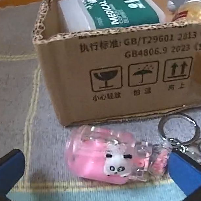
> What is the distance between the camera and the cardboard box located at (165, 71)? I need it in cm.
15.5
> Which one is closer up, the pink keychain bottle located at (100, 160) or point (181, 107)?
pink keychain bottle located at (100, 160)
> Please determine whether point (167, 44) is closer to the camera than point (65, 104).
Yes
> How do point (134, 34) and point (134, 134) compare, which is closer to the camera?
point (134, 34)
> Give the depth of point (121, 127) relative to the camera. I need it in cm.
18.2
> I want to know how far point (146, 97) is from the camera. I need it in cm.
17.0
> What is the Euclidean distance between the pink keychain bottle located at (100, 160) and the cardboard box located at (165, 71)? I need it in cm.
7.0
